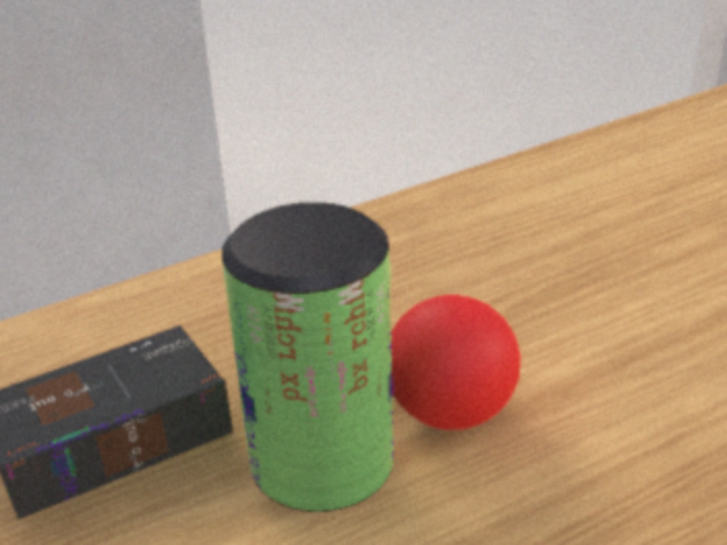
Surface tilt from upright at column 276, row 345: 0 deg
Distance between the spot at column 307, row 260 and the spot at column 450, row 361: 9.5 cm
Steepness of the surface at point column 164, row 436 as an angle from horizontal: 90 deg
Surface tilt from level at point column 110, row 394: 0 deg
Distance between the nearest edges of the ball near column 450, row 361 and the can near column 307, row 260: 0.6 cm
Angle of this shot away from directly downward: 58 deg
